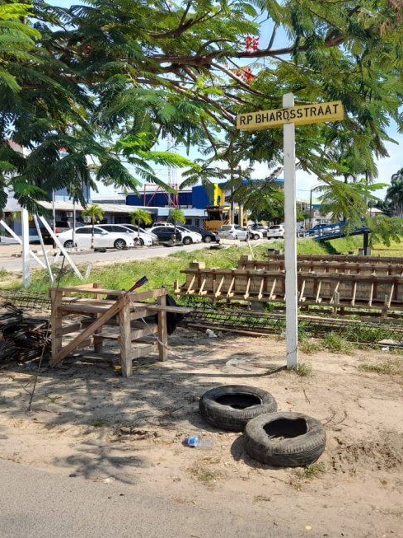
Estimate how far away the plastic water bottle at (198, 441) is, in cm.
473.6
